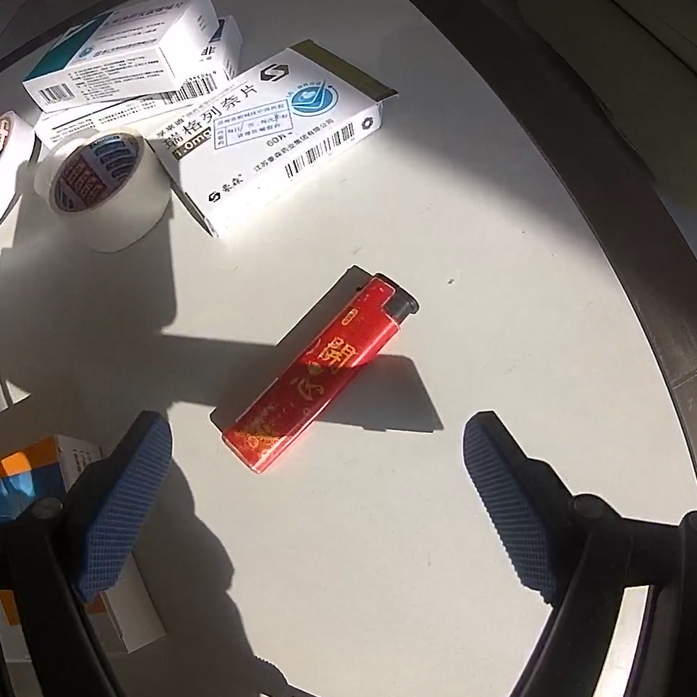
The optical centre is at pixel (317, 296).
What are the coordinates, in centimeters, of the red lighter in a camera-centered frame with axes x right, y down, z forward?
[1.9, 0.3, 14.0]
